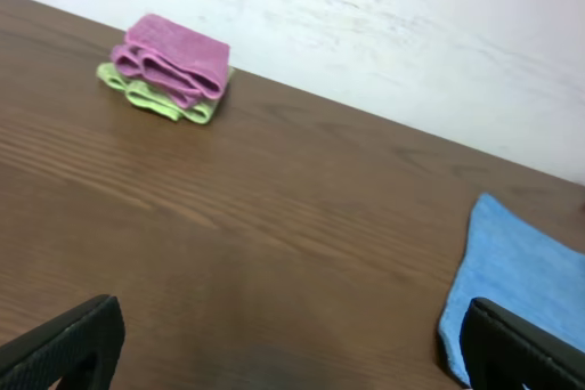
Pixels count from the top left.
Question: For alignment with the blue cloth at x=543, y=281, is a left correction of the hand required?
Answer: No.

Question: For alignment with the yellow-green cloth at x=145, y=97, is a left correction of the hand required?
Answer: Yes.

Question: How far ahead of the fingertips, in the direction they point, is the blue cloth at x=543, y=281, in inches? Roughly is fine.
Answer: Something like 10 inches.

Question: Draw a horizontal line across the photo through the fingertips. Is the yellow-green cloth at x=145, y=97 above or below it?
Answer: In the photo, the yellow-green cloth at x=145, y=97 is above the fingertips.

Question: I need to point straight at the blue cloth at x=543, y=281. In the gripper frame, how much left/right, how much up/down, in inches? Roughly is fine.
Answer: It's 11 inches right and 8 inches down in the gripper's frame.

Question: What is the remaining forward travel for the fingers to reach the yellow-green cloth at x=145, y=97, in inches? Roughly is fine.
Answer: About 13 inches along the axis.

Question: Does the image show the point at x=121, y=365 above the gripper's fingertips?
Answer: No.

